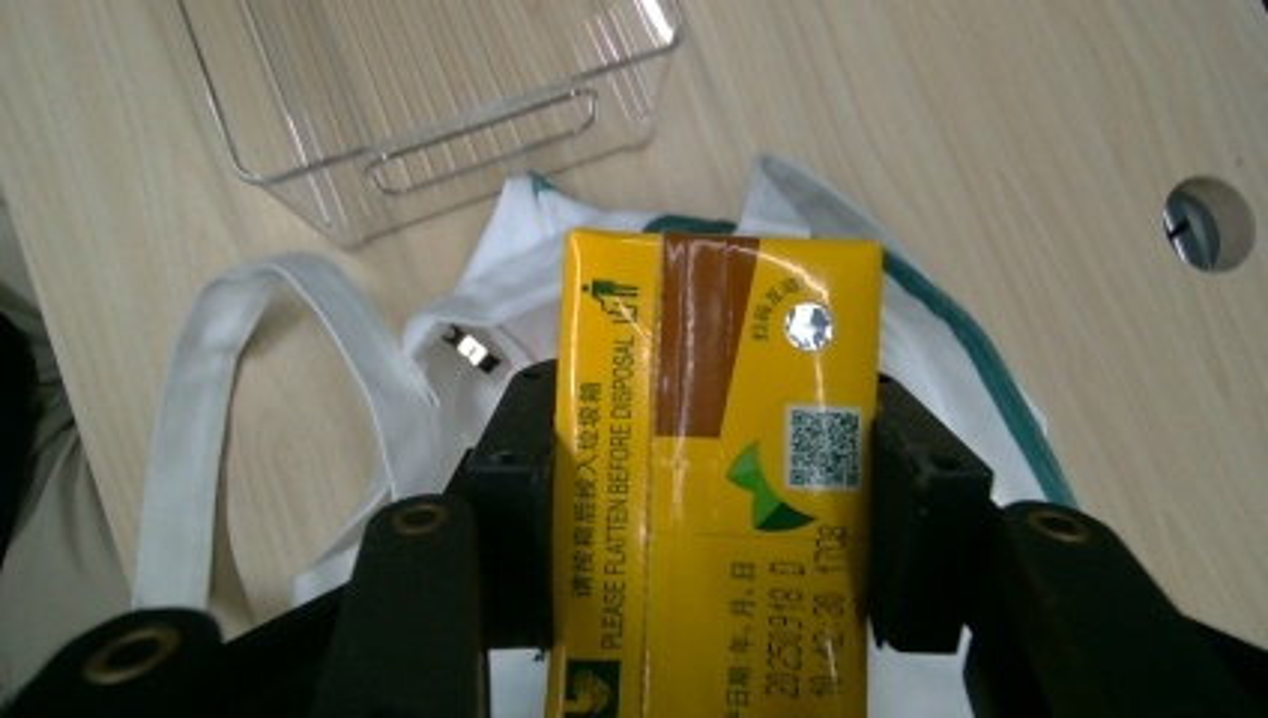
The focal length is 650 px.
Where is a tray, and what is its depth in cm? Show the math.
Position in the image: (390, 100)
Edges: (216, 124), (653, 124)
Span in the image = 653 - 216 = 437 px
Actual span ≈ 19.3 cm
Distance from the camera = focal length × actual span / span in the image = 650 × 19.3 / 437 = 28.7 cm
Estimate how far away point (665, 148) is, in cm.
30.2
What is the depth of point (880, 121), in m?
0.315
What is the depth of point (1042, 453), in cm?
22.4
